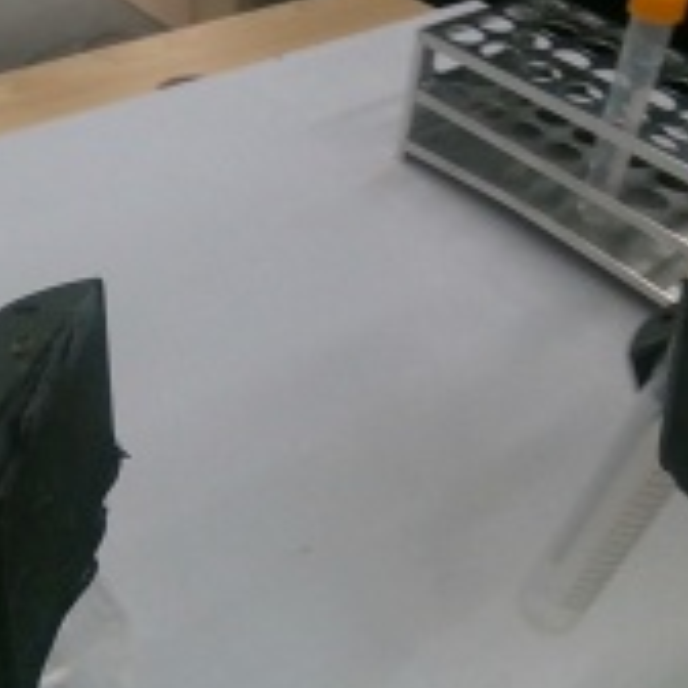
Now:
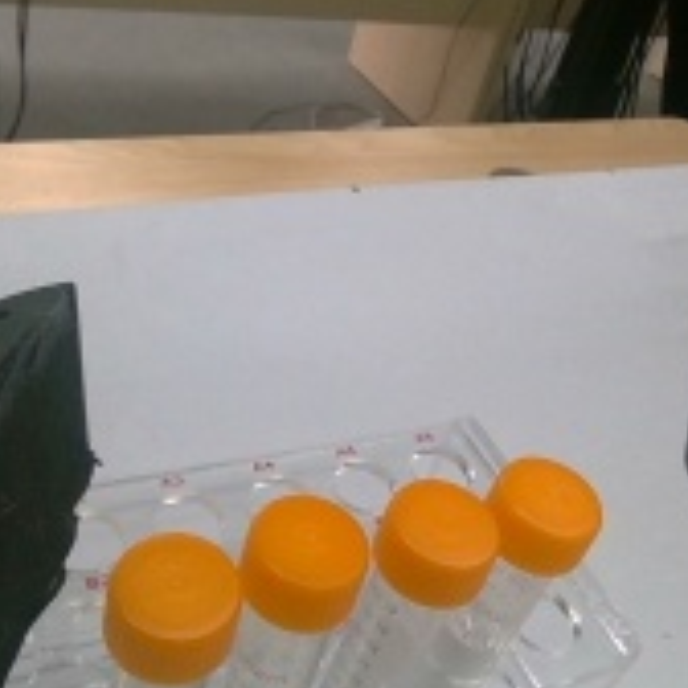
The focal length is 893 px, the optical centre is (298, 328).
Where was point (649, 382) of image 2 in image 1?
[305, 279]
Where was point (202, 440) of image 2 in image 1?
out of view
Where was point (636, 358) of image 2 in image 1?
[294, 255]
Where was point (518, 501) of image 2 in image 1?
out of view
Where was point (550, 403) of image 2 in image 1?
[194, 329]
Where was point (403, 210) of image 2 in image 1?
[39, 154]
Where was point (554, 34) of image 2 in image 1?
out of view
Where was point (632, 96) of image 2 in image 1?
out of view
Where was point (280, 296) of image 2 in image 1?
out of view
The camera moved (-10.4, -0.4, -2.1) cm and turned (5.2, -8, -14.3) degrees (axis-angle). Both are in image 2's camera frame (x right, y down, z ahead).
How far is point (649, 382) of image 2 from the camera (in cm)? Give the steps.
In image 1: (305, 279)
Lens distortion: small
Corrected for the turn = (305, 279) rotated by (-5.2, 8, 14.3) degrees = (431, 378)
Parallax in x = 431 − 649 = -218 px
Pixels from centre = 431 − 298 = 133 px
Depth = (focal length × move right − pixels from centre × move ahead) ÷ parallax = (893 × (-10.4) − 133 × (-2.1)) ÷ (-218) = (-9287.2 − (-279.3)) ÷ (-218) = -9007.9 ÷ (-218) = 41.3 cm
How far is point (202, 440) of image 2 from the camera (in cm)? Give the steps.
In image 1: out of view, so can't triangulate
Depth by eye ≈ 32.8 cm
